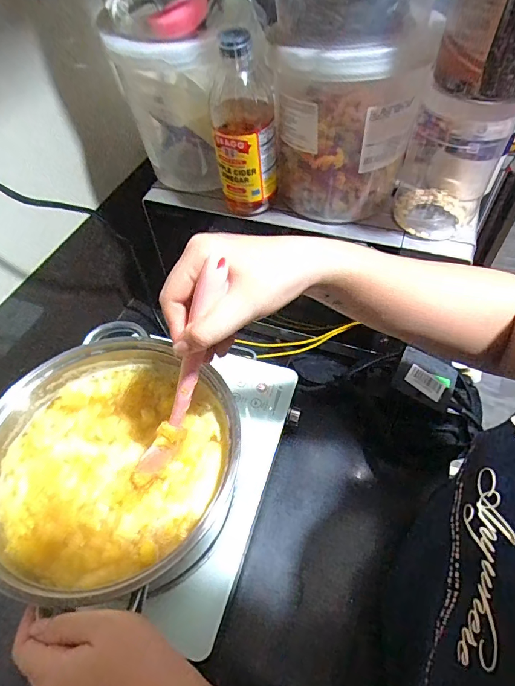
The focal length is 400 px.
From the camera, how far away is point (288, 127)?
0.432m

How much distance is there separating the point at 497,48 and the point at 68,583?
545mm

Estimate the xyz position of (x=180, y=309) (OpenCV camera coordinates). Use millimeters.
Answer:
(-54, -24, 281)

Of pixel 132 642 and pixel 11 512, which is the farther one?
pixel 11 512

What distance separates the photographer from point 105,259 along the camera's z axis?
0.678 metres

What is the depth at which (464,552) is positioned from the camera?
0.247 meters

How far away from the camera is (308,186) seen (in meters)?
0.471

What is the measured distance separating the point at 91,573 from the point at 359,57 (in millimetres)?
500

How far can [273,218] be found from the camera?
50.3cm

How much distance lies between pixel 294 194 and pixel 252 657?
0.604 metres

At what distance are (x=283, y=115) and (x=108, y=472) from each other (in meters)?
0.418

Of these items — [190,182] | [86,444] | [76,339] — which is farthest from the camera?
[76,339]

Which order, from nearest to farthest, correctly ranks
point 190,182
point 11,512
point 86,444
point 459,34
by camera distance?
point 459,34
point 11,512
point 86,444
point 190,182

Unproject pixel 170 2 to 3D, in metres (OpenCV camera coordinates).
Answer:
(-0.084, -0.332, 0.389)

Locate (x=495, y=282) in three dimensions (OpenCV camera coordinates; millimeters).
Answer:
(206, -52, 347)

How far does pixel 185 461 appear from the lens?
1.329 ft

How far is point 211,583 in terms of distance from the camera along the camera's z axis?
1.445 ft

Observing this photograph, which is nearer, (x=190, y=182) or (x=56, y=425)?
(x=56, y=425)

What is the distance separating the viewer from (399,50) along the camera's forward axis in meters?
0.346

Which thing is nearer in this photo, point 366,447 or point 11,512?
point 11,512

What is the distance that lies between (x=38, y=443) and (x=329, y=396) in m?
0.387

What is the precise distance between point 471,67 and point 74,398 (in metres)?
0.498

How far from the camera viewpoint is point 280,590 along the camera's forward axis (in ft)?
1.560
